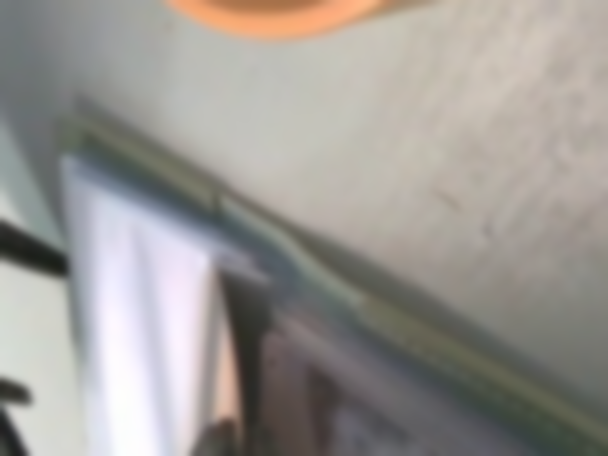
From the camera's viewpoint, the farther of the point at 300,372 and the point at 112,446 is the point at 112,446.
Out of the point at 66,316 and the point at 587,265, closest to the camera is the point at 587,265.
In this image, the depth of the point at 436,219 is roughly 0.138 metres.
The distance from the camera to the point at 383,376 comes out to 0.151 metres.
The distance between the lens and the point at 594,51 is 0.112 metres.
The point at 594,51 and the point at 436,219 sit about 0.035 metres from each other.
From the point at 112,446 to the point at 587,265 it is 0.151 metres.
